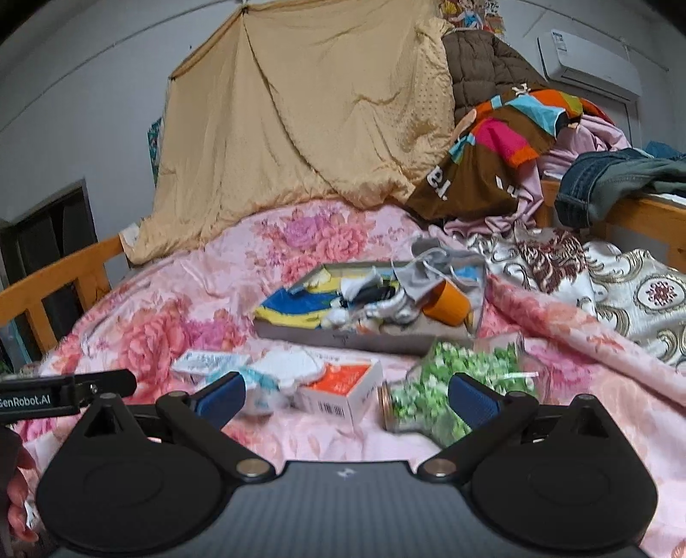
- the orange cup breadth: 49 millimetres
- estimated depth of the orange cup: 344 millimetres
